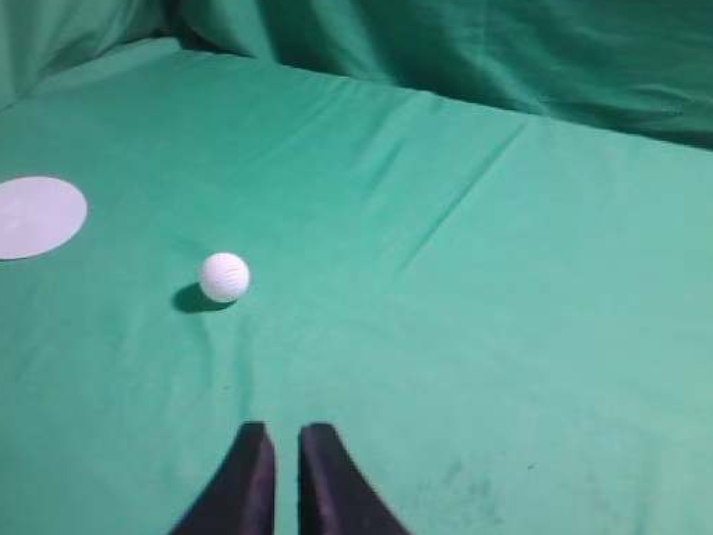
Prompt: Grasp planning: width of the small white dimpled golf ball, in centimetres?
Response: 3.9 cm wide.

